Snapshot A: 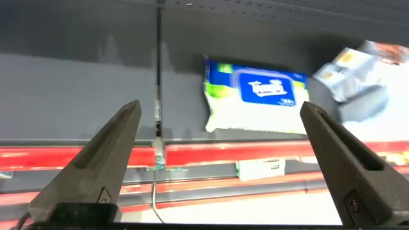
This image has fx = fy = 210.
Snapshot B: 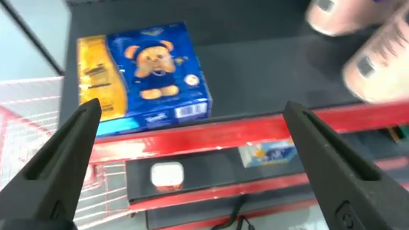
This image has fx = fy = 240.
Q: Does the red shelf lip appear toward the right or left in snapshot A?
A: left
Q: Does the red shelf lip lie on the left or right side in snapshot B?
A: right
